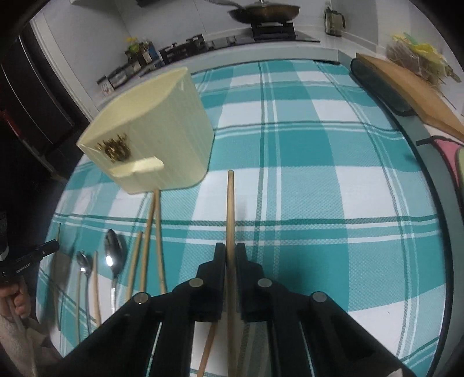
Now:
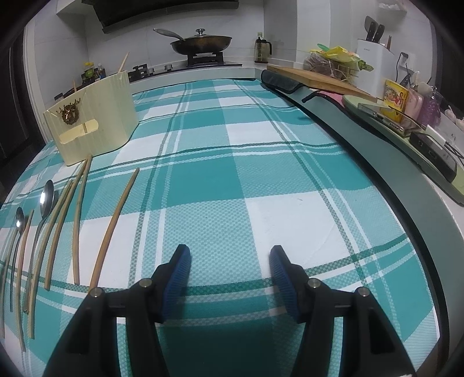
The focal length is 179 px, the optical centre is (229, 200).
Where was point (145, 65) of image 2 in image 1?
[200, 36]
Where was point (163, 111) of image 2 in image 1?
[244, 116]
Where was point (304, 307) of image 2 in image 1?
on the gripper
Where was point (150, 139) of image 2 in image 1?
[241, 180]
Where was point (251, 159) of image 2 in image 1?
[364, 251]
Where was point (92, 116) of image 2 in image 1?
[152, 153]
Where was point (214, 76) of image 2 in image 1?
[291, 55]
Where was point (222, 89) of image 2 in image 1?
[308, 79]
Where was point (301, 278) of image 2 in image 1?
on the gripper
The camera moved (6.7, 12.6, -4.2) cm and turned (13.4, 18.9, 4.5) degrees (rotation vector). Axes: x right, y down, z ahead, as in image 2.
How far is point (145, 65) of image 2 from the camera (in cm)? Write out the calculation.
Same point in image 1: (200, 36)
Lens distortion: too large to triangulate
Depth ≈ 72.3 cm
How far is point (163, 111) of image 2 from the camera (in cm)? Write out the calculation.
Same point in image 1: (244, 116)
Lens distortion: too large to triangulate
Depth ≈ 35.0 cm
